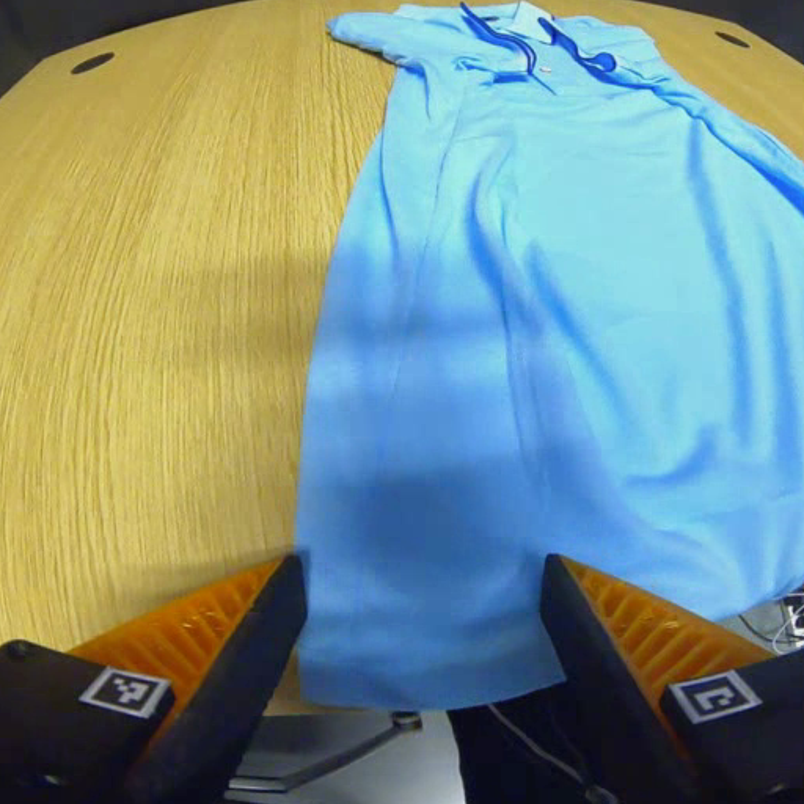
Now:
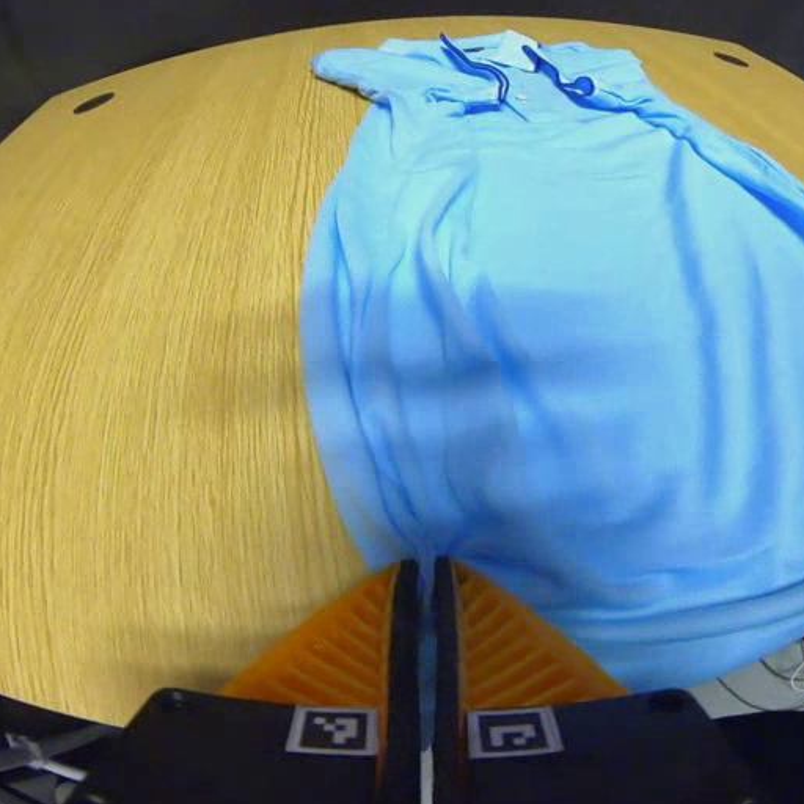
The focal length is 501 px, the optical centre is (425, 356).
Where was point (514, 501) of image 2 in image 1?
[578, 454]
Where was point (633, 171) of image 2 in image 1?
[658, 148]
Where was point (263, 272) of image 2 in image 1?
[313, 234]
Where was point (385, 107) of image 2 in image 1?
[417, 73]
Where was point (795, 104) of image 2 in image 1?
[797, 88]
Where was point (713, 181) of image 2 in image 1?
[729, 161]
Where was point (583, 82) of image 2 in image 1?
[603, 58]
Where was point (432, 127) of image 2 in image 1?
[466, 96]
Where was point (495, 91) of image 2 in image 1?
[523, 63]
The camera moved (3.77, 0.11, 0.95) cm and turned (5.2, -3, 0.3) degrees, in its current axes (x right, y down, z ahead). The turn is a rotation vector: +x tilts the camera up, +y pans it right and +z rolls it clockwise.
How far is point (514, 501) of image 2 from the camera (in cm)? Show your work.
In image 1: (578, 454)
Lens distortion: too large to triangulate
Depth by eye ≈ 15.9 cm
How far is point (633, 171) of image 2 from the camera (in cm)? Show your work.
In image 1: (658, 148)
Lens distortion: too large to triangulate
Depth by eye ≈ 28.2 cm
